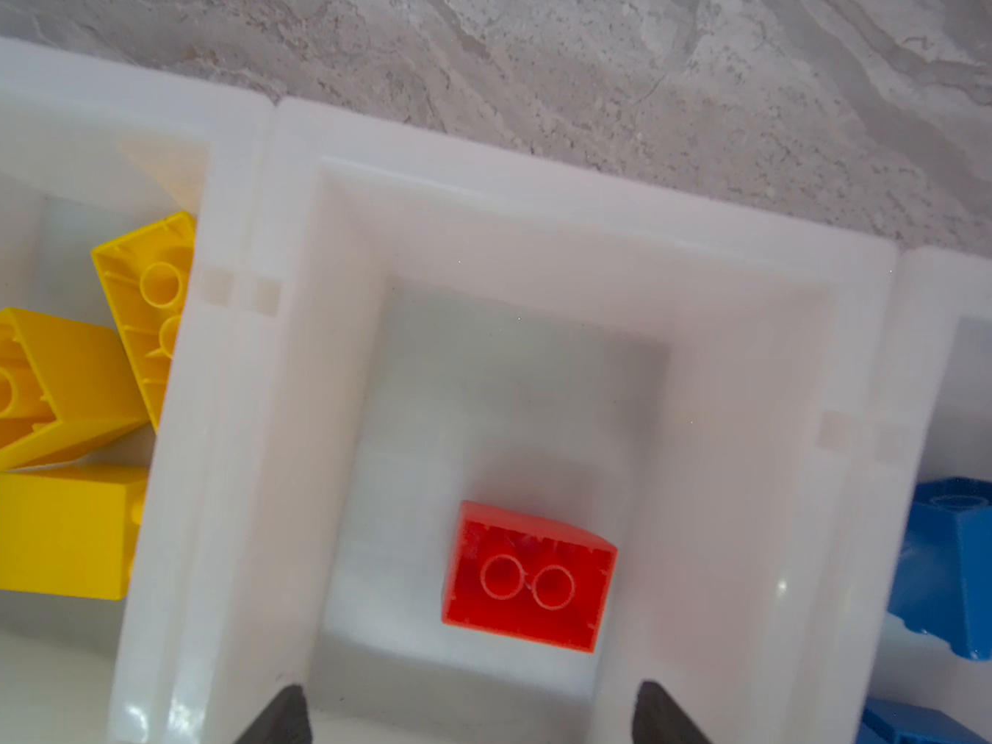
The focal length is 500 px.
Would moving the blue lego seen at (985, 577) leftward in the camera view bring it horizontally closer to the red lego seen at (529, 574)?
yes
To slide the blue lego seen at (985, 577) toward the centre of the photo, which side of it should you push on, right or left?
right
